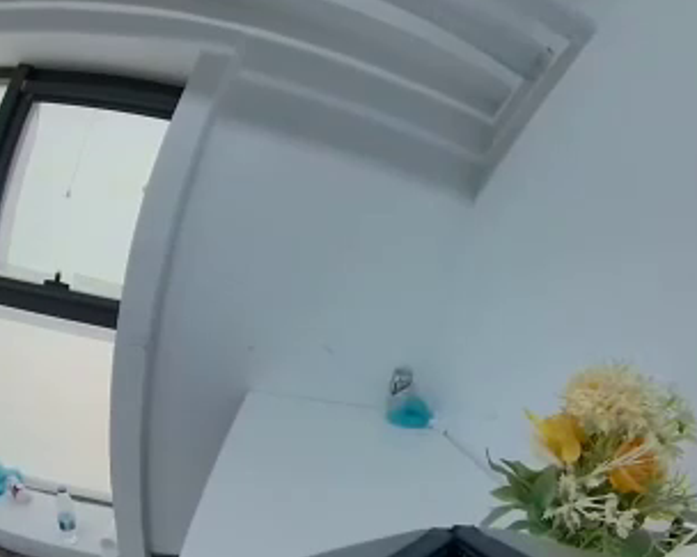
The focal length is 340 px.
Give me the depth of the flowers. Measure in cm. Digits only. 13.4
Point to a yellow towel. Can't see any yellow towel
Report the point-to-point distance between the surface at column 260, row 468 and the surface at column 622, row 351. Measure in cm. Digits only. 66.8
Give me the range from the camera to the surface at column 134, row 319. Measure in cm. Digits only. 93.6
